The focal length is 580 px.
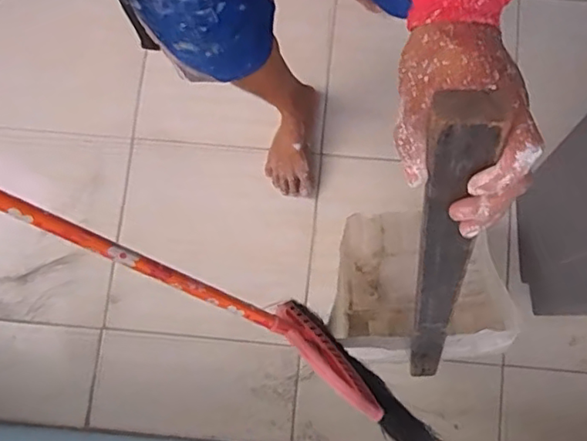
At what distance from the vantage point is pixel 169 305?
1.174 m

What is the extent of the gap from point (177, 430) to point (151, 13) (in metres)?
0.782

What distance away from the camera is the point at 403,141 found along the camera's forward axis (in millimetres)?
338

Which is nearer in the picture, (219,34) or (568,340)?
(219,34)

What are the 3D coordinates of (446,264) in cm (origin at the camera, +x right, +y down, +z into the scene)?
(12.2, 3.5, 45.8)

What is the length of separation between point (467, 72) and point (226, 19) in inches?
20.41

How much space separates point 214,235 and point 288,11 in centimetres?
48.9

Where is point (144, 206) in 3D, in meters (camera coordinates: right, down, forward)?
(-0.303, -0.027, 1.233)

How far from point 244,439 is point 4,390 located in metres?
0.469

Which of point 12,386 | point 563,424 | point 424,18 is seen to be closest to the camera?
point 424,18

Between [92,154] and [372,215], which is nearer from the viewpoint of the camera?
[372,215]

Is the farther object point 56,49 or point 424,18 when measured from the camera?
point 56,49

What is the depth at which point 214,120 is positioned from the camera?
1279mm

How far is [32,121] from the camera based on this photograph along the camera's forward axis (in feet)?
4.232

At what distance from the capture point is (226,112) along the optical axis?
1273 millimetres

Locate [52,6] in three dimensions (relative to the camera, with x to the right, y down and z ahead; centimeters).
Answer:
(-52.5, -46.6, 135.3)

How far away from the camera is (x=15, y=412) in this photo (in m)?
1.147

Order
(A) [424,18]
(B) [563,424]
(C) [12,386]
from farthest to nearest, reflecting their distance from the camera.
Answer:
(C) [12,386] → (B) [563,424] → (A) [424,18]

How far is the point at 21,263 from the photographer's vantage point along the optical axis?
123.7cm

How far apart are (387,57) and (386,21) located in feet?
0.257

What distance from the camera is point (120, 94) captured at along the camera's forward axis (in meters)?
1.305

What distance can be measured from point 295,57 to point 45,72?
1.772 ft

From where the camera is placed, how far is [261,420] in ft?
3.748
